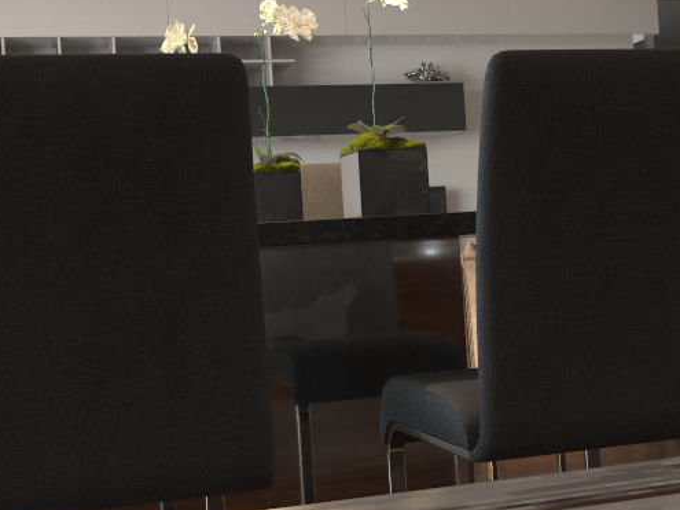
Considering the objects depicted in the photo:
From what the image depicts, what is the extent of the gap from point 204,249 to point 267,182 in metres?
0.91

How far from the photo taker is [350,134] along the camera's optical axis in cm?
776

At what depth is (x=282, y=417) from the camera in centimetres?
246

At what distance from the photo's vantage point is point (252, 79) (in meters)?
7.97

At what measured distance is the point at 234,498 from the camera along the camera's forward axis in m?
2.43

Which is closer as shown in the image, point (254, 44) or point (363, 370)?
point (363, 370)

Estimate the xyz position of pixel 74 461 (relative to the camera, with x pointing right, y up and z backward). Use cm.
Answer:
(-32, -25, -152)

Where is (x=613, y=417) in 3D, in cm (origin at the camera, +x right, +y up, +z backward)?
(39, -23, -170)

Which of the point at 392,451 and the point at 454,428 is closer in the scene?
the point at 454,428

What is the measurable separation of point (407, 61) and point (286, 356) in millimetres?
6031

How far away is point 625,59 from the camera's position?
65.3 inches

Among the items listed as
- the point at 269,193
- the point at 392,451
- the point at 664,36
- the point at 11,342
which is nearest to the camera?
the point at 11,342

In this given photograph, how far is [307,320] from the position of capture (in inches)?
97.3

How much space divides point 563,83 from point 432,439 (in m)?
0.60

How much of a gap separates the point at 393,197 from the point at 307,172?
3.33ft

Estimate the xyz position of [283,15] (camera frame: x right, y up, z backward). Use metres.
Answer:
(-0.11, 0.46, -2.32)

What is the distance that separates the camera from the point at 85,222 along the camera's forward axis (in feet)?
4.94

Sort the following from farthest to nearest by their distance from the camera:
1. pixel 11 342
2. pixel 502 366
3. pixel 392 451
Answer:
pixel 392 451
pixel 502 366
pixel 11 342

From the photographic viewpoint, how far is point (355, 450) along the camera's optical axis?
249 centimetres

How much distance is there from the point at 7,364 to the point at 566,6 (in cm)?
718

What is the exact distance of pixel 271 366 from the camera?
2453mm

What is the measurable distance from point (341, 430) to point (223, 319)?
98cm
